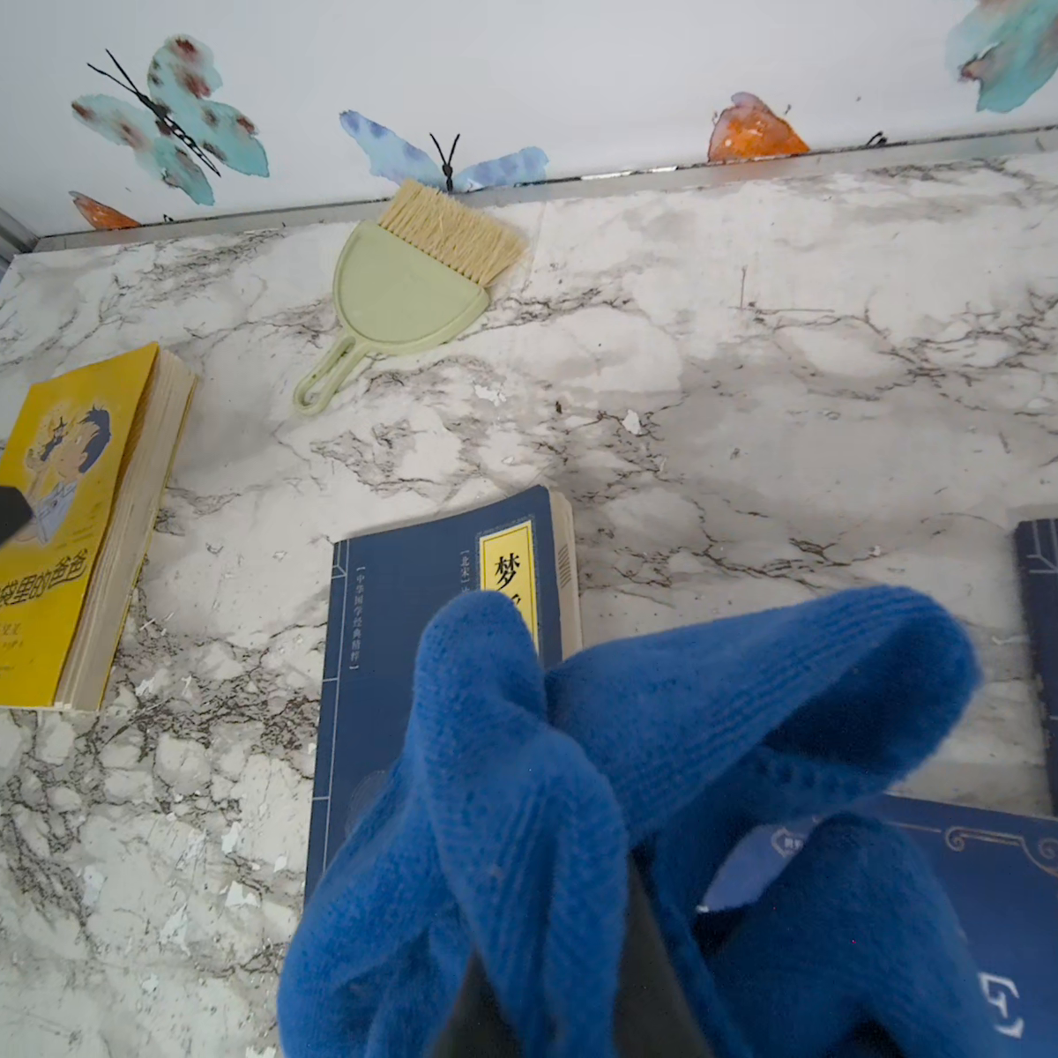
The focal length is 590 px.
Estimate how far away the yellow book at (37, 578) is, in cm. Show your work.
Actual size ≈ 20.9 cm
Edge pixels: (0, 706), (100, 362)
Size in pixels = √((100 − 0)² + (706 − 362)²) = 358 px
Depth = focal length × actual size ÷ size in pixels = 590 × 20.9 ÷ 358 = 34.4 cm
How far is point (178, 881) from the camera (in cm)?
28.3
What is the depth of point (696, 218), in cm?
33.4
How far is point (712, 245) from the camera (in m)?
0.32
